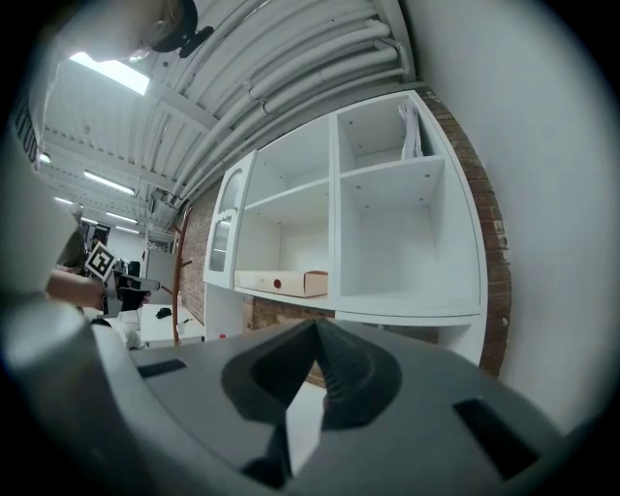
Measured from the camera, the spot at column 198, row 254 is 1.552 m away.
The depth of the spot at column 336, row 251 is 0.322 m.
Between the spot at column 352, row 214 and the spot at column 283, row 181, the one closer to the camera is the spot at column 352, row 214.
The spot at column 212, row 195 sits 1.687 m from the camera.
